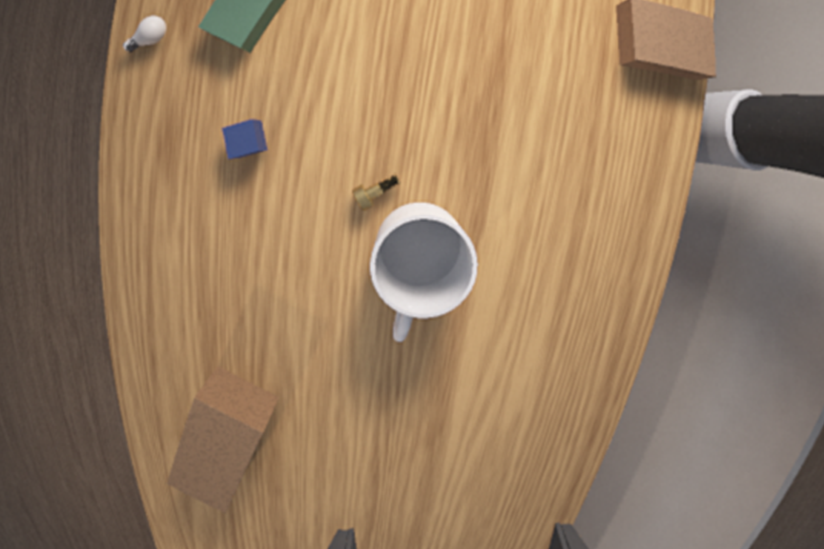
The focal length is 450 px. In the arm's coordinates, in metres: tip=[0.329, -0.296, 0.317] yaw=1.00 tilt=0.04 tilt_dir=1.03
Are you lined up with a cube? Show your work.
Cube: at (245, 139)
Going straight down, the gripper lands at: (417, 271)
Error right in the picture: about -0.148 m
Error up in the picture: about 0.133 m
Picture right, in the arm's axes = (cos(yaw), sin(yaw)) = (cos(1.00), sin(1.00)) = (0.540, 0.841)
Picture up, in the arm's axes = (-sin(yaw), cos(yaw)) = (-0.841, 0.540)
Move = error right * picture right + error up * picture up = -0.148 * (0.540, 0.841) + 0.133 * (-0.841, 0.540) = (-0.192, -0.053) m
Goal = tip + move = (0.329, -0.296) + (-0.192, -0.053) = (0.137, -0.349) m
Distance to move = sqrt((-0.192)^2 + (-0.053)^2) = 0.199 m
Lined up (within 0.02 m)? 0.199 >= 0.02, so no
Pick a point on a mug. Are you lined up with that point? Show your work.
Mug: at (421, 263)
Going straight down, the gripper lands at: (417, 271)
Error right in the picture: about 0.005 m
Error up in the picture: about 0.008 m
Picture right, in the arm's axes = (cos(yaw), sin(yaw)) = (cos(1.00), sin(1.00)) = (0.540, 0.841)
Picture up, in the arm's axes = (-sin(yaw), cos(yaw)) = (-0.841, 0.540)
Move = error right * picture right + error up * picture up = 0.005 * (0.540, 0.841) + 0.008 * (-0.841, 0.540) = (-0.004, 0.009) m
Goal = tip + move = (0.329, -0.296) + (-0.004, 0.009) = (0.325, -0.287) m
Distance to move = sqrt((-0.004)^2 + 0.009^2) = 0.010 m
Lined up (within 0.02 m)? 0.010 < 0.02, so yes
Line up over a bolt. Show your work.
Bolt: at (374, 191)
Going straight down, the gripper lands at: (417, 271)
Error right in the picture: about -0.037 m
Error up in the picture: about 0.078 m
Picture right, in the arm's axes = (cos(yaw), sin(yaw)) = (cos(1.00), sin(1.00)) = (0.540, 0.841)
Picture up, in the arm's axes = (-sin(yaw), cos(yaw)) = (-0.841, 0.540)
Move = error right * picture right + error up * picture up = -0.037 * (0.540, 0.841) + 0.078 * (-0.841, 0.540) = (-0.086, 0.011) m
Goal = tip + move = (0.329, -0.296) + (-0.086, 0.011) = (0.243, -0.285) m
Distance to move = sqrt((-0.086)^2 + 0.011^2) = 0.087 m
Lined up to begin with (within 0.02 m)? 0.087 >= 0.02, so no
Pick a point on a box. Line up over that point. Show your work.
Box: at (220, 437)
Going straight down, the gripper lands at: (417, 271)
Error right in the picture: about -0.201 m
Error up in the picture: about -0.143 m
Picture right, in the arm's axes = (cos(yaw), sin(yaw)) = (cos(1.00), sin(1.00)) = (0.540, 0.841)
Picture up, in the arm's axes = (-sin(yaw), cos(yaw)) = (-0.841, 0.540)
Move = error right * picture right + error up * picture up = -0.201 * (0.540, 0.841) + (-0.143) * (-0.841, 0.540) = (0.012, -0.246) m
Goal = tip + move = (0.329, -0.296) + (0.012, -0.246) = (0.341, -0.542) m
Distance to move = sqrt(0.012^2 + (-0.246)^2) = 0.246 m
Lined up to begin with (within 0.02 m)? 0.246 >= 0.02, so no
